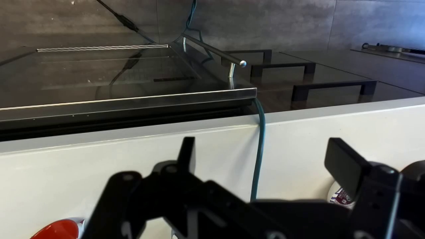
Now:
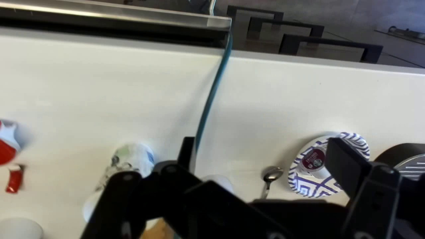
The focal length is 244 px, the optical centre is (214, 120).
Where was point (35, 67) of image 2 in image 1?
[101, 166]
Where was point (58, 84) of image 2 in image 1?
hidden
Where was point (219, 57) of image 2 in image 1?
[256, 125]
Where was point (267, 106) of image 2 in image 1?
[299, 156]
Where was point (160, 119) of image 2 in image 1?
hidden
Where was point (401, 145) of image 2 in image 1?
[411, 164]
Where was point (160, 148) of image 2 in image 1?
hidden
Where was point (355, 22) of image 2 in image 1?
[332, 44]
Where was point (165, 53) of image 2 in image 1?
[211, 132]
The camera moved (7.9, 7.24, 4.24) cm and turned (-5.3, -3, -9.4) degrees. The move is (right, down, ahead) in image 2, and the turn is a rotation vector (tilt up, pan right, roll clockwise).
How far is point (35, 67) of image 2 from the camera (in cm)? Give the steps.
In image 1: (101, 166)
Lens distortion: small
Without the rotation = (101, 166) rotated by (5.3, 3, 9.4) degrees = (113, 125)
Shift in x = 113 - 35 = 78 px
Pixels from centre = 113 - 214 = -101 px
Depth = (focal length · move right - pixels from centre · move ahead) / shift = (244 · 7.9 - (-101) · 4.24) / 78 = (1927.6 - (-428.24)) / 78 = 2355.84 / 78 = 30.2 cm
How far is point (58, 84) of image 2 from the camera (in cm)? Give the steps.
In image 1: hidden, so can't triangulate
Depth by eye ≈ 31.8 cm
